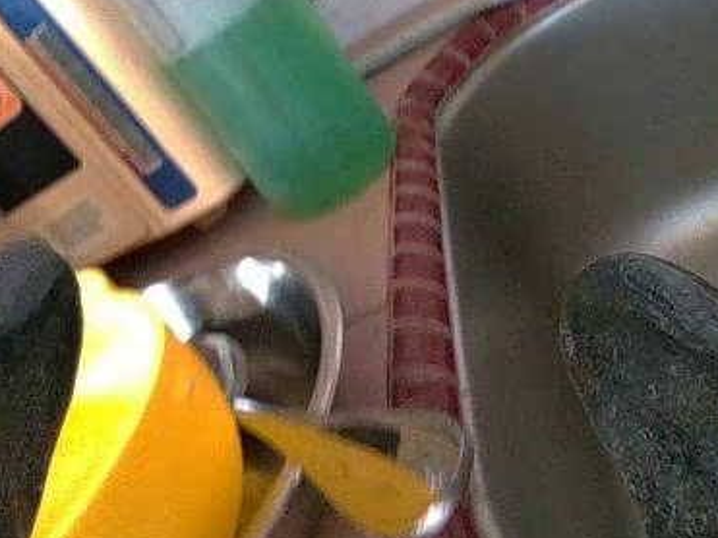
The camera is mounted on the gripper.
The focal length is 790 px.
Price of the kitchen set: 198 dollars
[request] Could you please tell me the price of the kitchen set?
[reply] The kitchen set is priced at 198 dollars.
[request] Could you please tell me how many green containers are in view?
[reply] There is one green container in view.
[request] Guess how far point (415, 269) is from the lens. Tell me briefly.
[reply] About 0.25 m.
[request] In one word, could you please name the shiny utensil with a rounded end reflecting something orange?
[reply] Spoon
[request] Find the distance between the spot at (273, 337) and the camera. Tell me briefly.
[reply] It's roughly 0.23 m from the lens.
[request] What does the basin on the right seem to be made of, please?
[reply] Stainless steel
